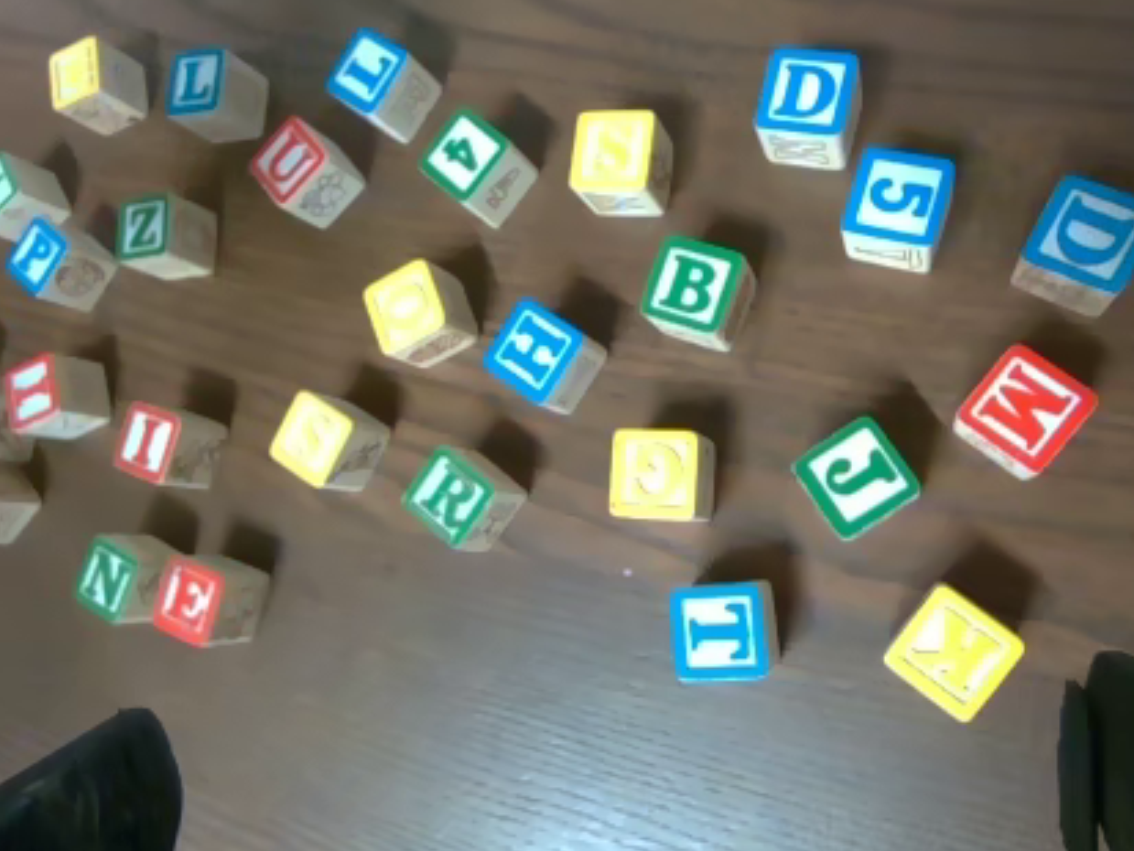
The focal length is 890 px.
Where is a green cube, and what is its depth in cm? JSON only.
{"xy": [698, 297], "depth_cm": 30.7}
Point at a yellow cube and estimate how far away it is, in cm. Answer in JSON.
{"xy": [954, 651], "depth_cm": 26.7}
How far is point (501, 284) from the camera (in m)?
0.367
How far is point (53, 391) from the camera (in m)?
0.404
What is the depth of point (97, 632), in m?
0.416
